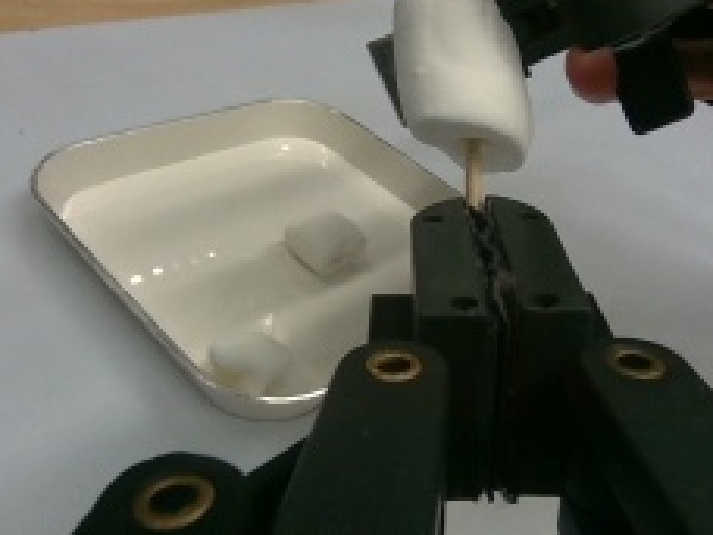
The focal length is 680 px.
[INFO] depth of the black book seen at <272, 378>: No black book visible.
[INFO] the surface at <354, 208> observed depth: 30.5 cm.
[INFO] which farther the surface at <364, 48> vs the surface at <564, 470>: The surface at <364, 48>.
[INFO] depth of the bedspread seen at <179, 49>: No bedspread in this image.
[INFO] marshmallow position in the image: <464, 76>
